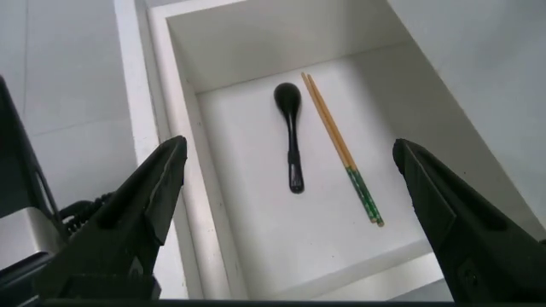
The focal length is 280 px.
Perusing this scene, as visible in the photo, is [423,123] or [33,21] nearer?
[423,123]

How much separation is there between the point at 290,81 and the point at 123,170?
605 millimetres

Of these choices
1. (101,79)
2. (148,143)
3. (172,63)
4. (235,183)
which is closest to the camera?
(148,143)

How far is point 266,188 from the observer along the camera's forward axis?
356 millimetres

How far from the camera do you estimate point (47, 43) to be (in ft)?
3.162

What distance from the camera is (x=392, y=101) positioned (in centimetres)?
41.0

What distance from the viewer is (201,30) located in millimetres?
324

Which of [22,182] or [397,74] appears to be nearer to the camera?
[22,182]

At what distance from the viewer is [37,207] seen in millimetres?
274

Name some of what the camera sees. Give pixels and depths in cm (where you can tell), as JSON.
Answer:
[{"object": "black spoon", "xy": [294, 166], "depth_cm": 36.1}, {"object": "open drawer", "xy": [201, 170]}]

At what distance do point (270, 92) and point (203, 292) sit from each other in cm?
29.8

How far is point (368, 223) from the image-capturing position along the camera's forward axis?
338 millimetres

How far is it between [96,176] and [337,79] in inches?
28.30

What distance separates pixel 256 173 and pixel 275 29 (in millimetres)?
187

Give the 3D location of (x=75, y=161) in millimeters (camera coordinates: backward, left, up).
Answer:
(-804, 571, -27)

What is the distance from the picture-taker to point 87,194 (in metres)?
0.769

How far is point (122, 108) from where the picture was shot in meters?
0.871

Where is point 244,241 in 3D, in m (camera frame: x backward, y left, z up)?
(-0.329, 0.032, -0.106)
